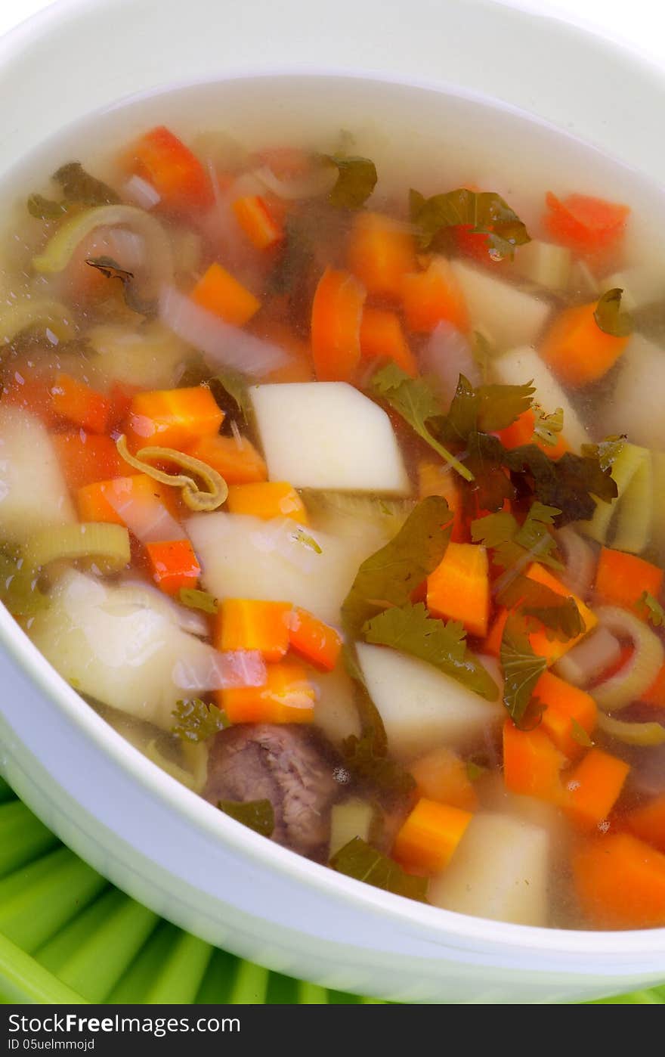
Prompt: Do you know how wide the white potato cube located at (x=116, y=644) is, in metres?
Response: 0.022 metres.

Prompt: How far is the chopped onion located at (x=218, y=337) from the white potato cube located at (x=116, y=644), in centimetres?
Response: 6.1 centimetres.

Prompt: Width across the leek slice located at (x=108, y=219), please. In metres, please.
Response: 0.017 metres.

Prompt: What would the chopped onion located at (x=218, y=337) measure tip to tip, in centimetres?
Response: 2.1 centimetres.

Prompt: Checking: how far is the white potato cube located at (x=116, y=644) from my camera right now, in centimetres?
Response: 21.2 centimetres.

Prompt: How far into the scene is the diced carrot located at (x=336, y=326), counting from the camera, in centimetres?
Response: 25.3 centimetres.

